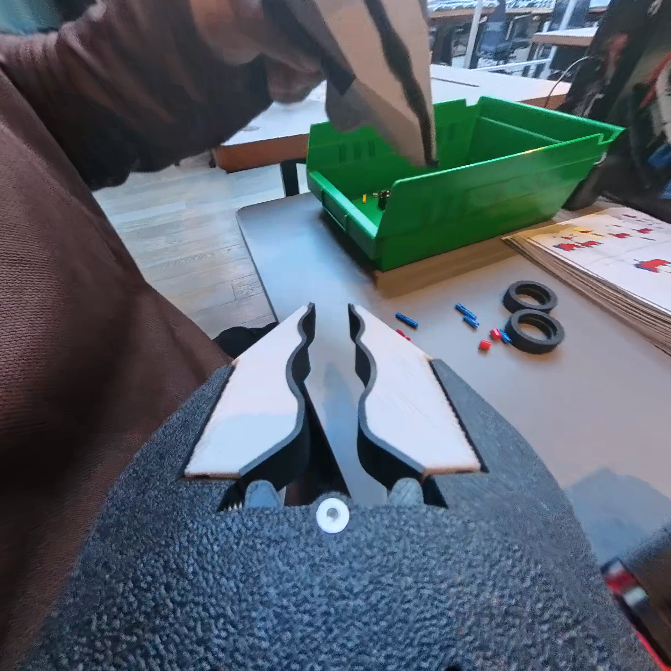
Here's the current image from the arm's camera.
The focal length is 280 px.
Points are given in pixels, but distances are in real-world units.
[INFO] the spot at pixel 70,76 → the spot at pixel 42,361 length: 21.6 centimeters.
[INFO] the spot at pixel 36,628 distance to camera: 10.5 centimeters.
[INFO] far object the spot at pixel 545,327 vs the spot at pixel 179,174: The spot at pixel 179,174.
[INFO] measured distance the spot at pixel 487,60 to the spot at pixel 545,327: 536.4 centimeters.
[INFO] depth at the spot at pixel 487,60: 374.0 centimeters.
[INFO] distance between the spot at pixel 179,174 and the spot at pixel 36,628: 306.4 centimeters.
